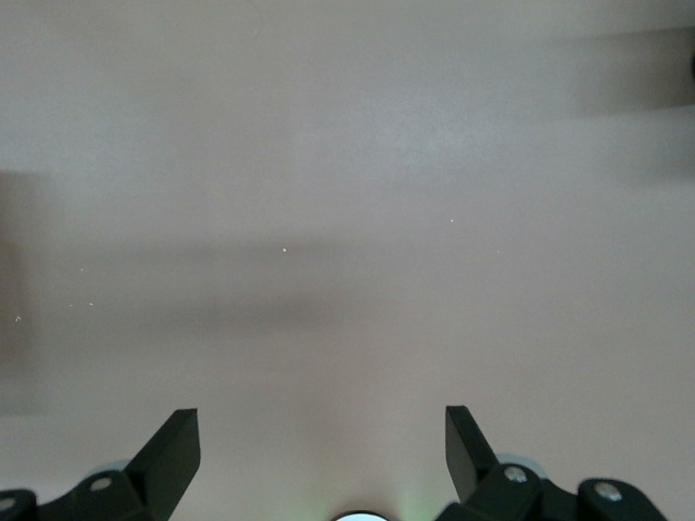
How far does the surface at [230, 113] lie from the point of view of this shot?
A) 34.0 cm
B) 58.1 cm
B)
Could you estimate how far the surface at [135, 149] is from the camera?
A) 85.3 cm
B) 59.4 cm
B)
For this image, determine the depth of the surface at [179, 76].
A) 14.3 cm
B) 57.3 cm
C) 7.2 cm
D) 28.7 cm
B)
